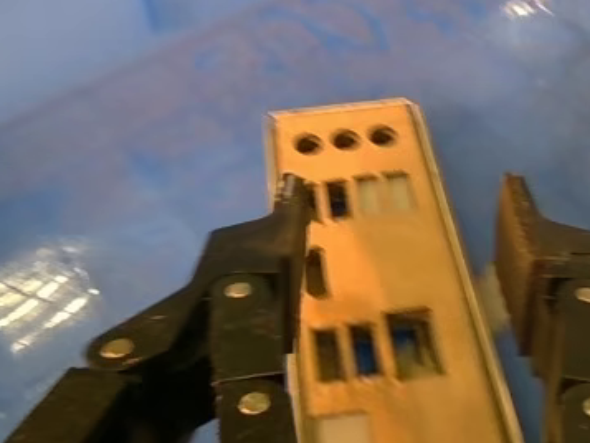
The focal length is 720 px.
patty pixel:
no patty visible
the plate near (379, 280) distance from lens (mm):
170
Euclidean distance pixel (589, 318) to pixel (217, 131) (mm):
145
pixel (192, 14) z distance from camera (mm):
253
